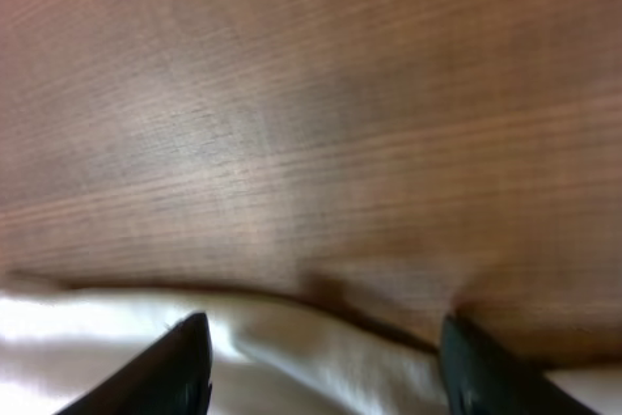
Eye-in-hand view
Horizontal and vertical move so the jaws point at the white fabric at (21, 347) in cm? A rough figure will do. Format: JSON Count right and up as positive.
Answer: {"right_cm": -12, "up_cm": -5}
Given the gripper's current pointing direction, how far ahead of the fingertips is the white fabric at (21, 347) in cm? A rough figure will do. Format: JSON
Answer: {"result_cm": 5}
